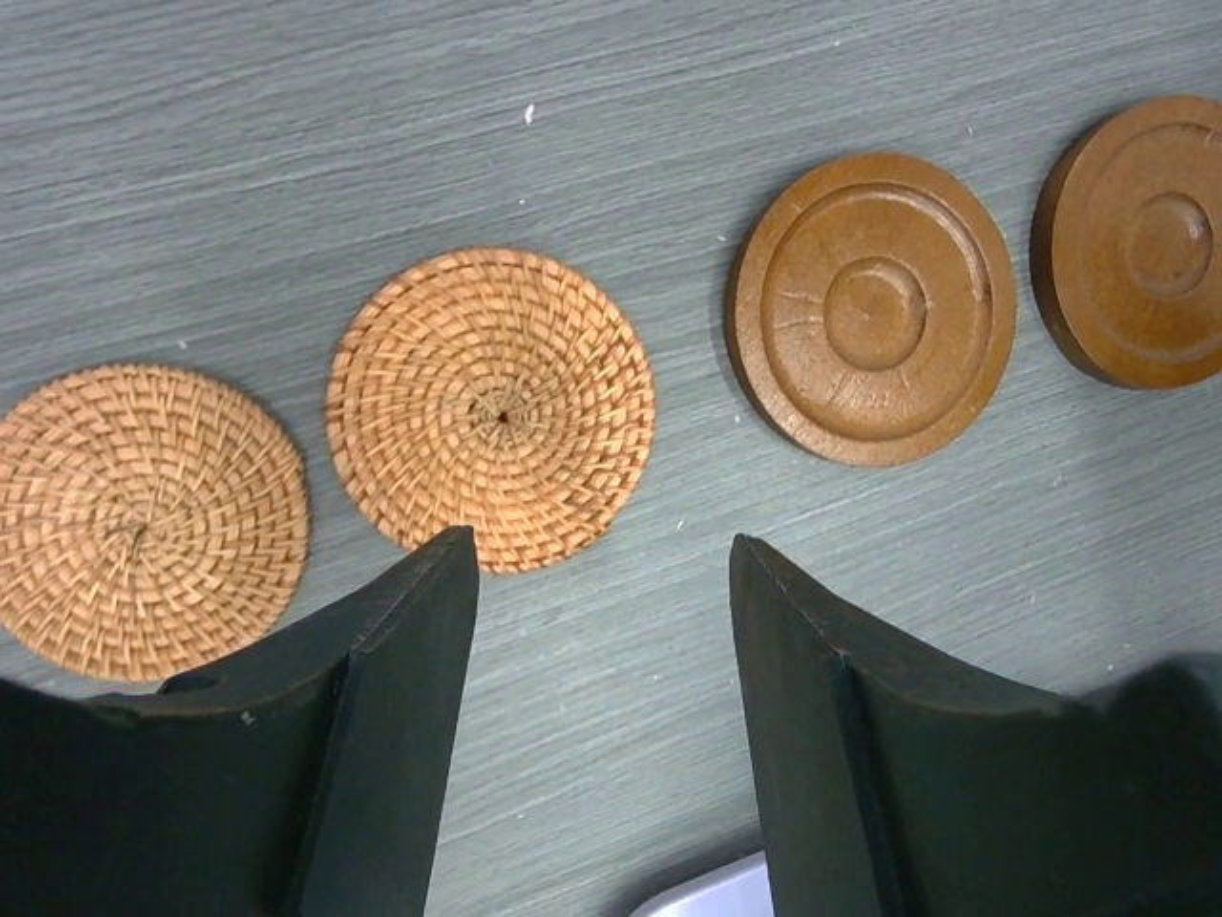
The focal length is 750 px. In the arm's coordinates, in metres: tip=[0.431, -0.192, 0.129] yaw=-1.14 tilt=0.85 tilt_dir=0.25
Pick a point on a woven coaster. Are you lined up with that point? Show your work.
Woven coaster: pixel (155, 511)
Where the gripper would land if lowered straight down: (541, 495)
Error right in the picture ≈ -0.119 m
Error up in the picture ≈ -0.003 m
Picture right, in the arm's axes = (cos(yaw), sin(yaw)) = (cos(-1.14), sin(-1.14)) = (0.418, -0.909)
Picture up, in the arm's axes = (-sin(yaw), cos(yaw)) = (0.909, 0.418)
Move = error right * picture right + error up * picture up = -0.119 * (0.418, -0.909) + (-0.003) * (0.909, 0.418) = (-0.052, 0.107) m
New position = tip + move = (0.431, -0.192) + (-0.052, 0.107) = (0.379, -0.085) m
Length of the move = sqrt((-0.052)^2 + 0.107^2) = 0.119 m
Lined up (within 0.02 m)? 0.119 >= 0.02, so no
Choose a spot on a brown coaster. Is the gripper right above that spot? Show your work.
Brown coaster: pixel (871, 310)
Where the gripper would land if lowered straight down: (541, 495)
Error right in the picture ≈ 0.117 m
Error up in the picture ≈ 0.066 m
Picture right, in the arm's axes = (cos(yaw), sin(yaw)) = (cos(-1.14), sin(-1.14)) = (0.418, -0.909)
Picture up, in the arm's axes = (-sin(yaw), cos(yaw)) = (0.909, 0.418)
Move = error right * picture right + error up * picture up = 0.117 * (0.418, -0.909) + 0.066 * (0.909, 0.418) = (0.109, -0.079) m
New position = tip + move = (0.431, -0.192) + (0.109, -0.079) = (0.540, -0.271) m
Length of the move = sqrt(0.109^2 + (-0.079)^2) = 0.135 m
Lined up (within 0.02 m)? 0.135 >= 0.02, so no
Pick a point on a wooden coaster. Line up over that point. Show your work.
Wooden coaster: pixel (1127, 230)
Where the gripper would land if lowered straight down: (541, 495)
Error right in the picture ≈ 0.222 m
Error up in the picture ≈ 0.100 m
Picture right, in the arm's axes = (cos(yaw), sin(yaw)) = (cos(-1.14), sin(-1.14)) = (0.418, -0.909)
Picture up, in the arm's axes = (-sin(yaw), cos(yaw)) = (0.909, 0.418)
Move = error right * picture right + error up * picture up = 0.222 * (0.418, -0.909) + 0.100 * (0.909, 0.418) = (0.184, -0.160) m
New position = tip + move = (0.431, -0.192) + (0.184, -0.160) = (0.615, -0.352) m
Length of the move = sqrt(0.184^2 + (-0.160)^2) = 0.244 m
Lined up to begin with (within 0.02 m)? 0.244 >= 0.02, so no
